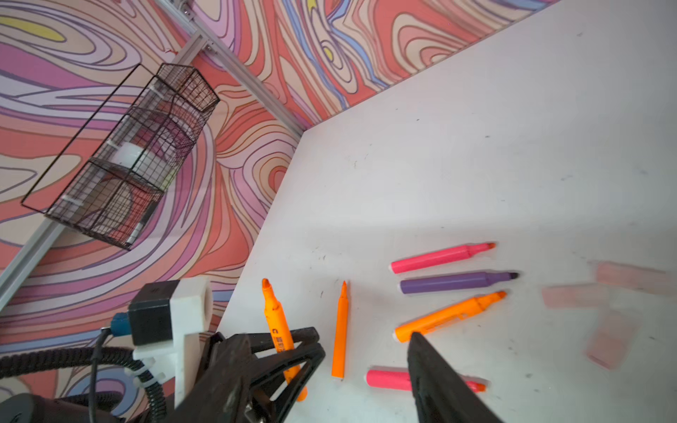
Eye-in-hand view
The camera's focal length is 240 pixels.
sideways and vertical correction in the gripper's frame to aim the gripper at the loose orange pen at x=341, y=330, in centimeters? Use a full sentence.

To center the loose orange pen at x=341, y=330 on the tool axis, the gripper moves 2.5 cm right and 19.9 cm down.

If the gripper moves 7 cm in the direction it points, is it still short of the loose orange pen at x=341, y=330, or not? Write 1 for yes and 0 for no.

1

